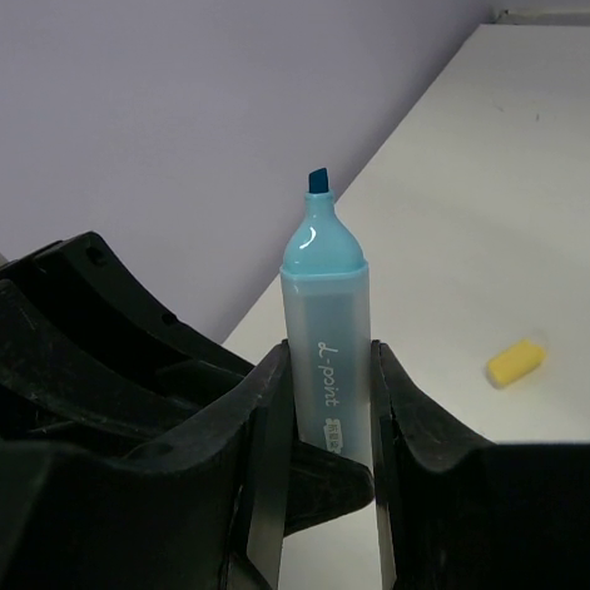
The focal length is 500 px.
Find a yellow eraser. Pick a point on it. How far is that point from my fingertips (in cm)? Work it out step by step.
Where the fingertips would meet: at (333, 357), depth ≈ 14.9 cm
Yellow eraser: at (525, 355), depth ≈ 38.6 cm
Ahead = object depth − fingertip depth = 38.6 − 14.9 = 23.7 cm
Right of the fingertips ≈ 14.2 cm
Down from the fingertips ≈ 2.9 cm
Total distance = √(ahead² + right² + down²) = √(23.7² + 14.2² + 2.9²) = 27.8 cm
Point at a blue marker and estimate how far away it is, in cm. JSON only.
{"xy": [325, 269], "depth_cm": 13.0}
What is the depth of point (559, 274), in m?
0.423
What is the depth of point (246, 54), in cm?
51.5
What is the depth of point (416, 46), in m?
0.633
